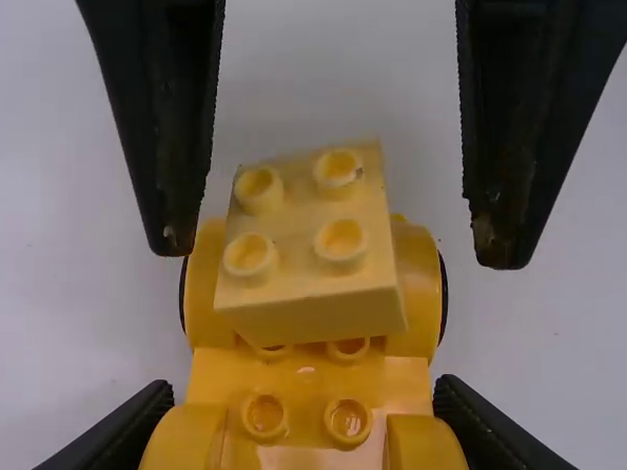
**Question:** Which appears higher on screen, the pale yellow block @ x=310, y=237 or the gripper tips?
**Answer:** the pale yellow block @ x=310, y=237

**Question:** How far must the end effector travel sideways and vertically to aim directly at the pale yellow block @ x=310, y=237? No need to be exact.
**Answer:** 0.00 m to the right, 0.04 m up

